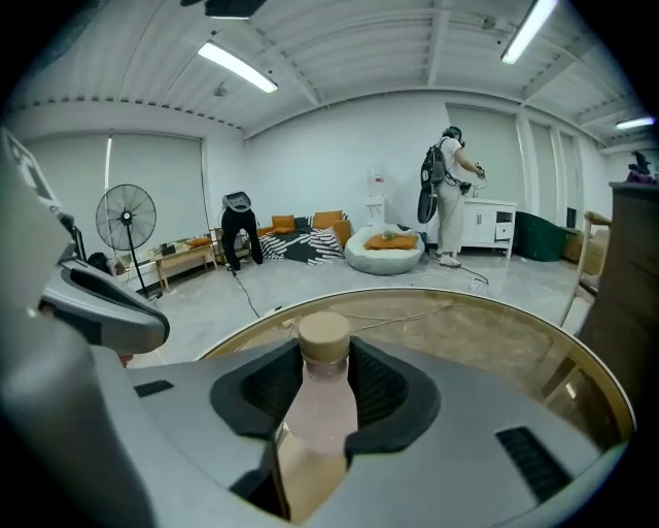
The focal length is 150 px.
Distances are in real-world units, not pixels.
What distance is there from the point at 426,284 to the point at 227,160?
3851 mm

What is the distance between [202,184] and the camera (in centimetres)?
228.5

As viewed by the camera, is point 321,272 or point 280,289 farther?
point 321,272

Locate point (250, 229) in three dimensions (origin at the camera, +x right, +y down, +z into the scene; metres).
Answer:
(-1.128, -0.454, 2.090)

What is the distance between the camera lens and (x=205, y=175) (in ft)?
7.292

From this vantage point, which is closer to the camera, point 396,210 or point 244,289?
point 244,289

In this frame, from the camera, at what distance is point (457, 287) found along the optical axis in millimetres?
1057

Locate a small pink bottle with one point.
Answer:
(315, 407)

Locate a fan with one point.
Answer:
(127, 223)

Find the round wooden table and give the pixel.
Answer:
(464, 330)

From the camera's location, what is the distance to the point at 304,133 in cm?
237.9

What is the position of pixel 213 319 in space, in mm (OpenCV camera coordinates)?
(-882, 446, 993)

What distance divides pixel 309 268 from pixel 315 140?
7.454ft

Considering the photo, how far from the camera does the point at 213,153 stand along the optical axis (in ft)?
7.181

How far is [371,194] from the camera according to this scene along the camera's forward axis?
2136mm

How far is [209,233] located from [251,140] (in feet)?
7.305

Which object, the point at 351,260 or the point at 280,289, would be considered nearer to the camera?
the point at 280,289

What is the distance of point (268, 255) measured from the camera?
8.663 ft

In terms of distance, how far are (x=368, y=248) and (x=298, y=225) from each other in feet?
5.370

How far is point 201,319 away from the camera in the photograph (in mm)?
989
